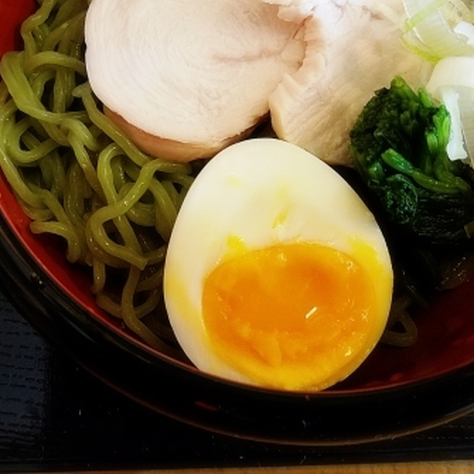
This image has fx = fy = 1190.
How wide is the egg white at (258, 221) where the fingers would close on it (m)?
0.044 m

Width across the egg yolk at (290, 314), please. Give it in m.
0.035 m

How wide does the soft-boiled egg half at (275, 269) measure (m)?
0.046 m

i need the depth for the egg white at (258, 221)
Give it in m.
0.251 m

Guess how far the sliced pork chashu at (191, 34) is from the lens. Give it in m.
0.279 m

